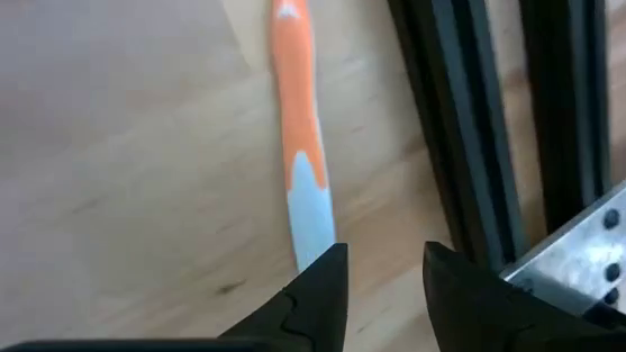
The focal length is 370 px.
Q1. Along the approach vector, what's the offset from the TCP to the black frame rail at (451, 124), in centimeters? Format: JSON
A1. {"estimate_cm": 2.5}

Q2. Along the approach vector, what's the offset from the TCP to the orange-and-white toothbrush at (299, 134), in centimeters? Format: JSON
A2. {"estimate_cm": 1.7}

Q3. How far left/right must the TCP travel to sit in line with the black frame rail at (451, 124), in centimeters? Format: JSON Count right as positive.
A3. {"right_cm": 2.0}

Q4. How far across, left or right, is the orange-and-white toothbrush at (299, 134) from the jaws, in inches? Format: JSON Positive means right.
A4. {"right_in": -1.1}

